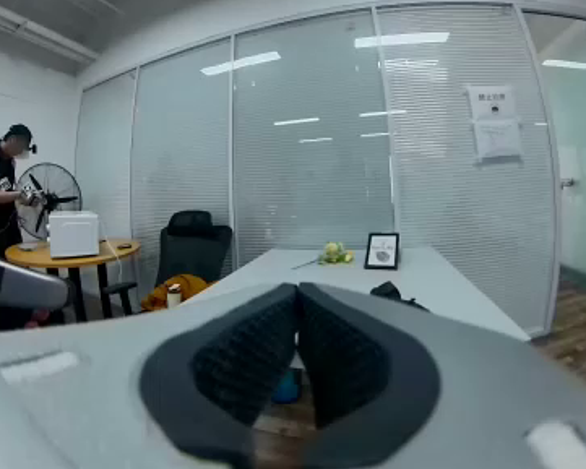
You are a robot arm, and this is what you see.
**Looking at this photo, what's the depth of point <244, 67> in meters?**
1.53 m

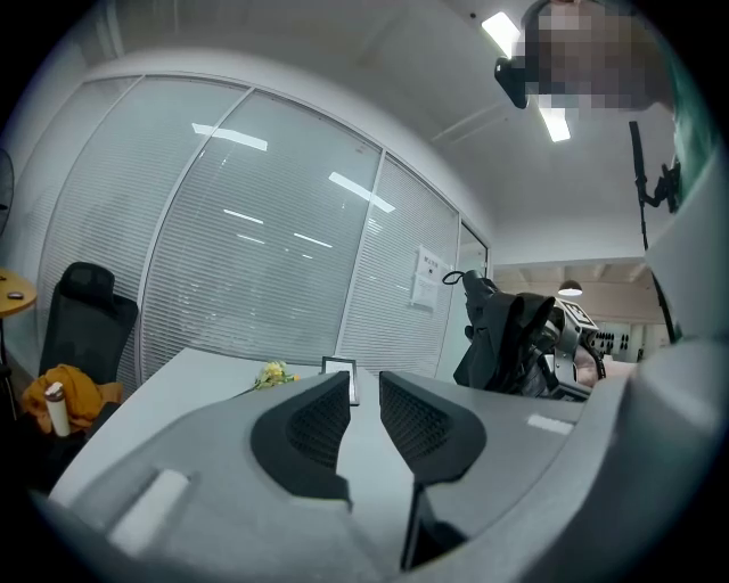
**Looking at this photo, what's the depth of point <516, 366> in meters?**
0.12 m

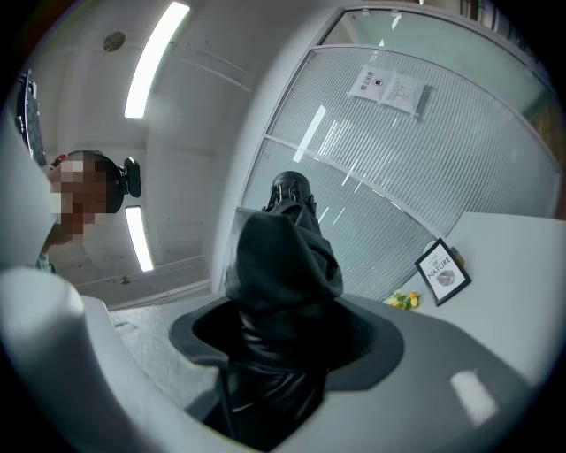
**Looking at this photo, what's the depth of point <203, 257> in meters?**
2.90 m

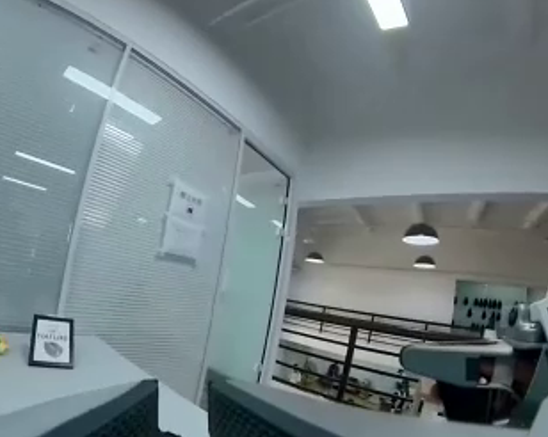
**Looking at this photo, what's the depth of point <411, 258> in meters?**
4.71 m

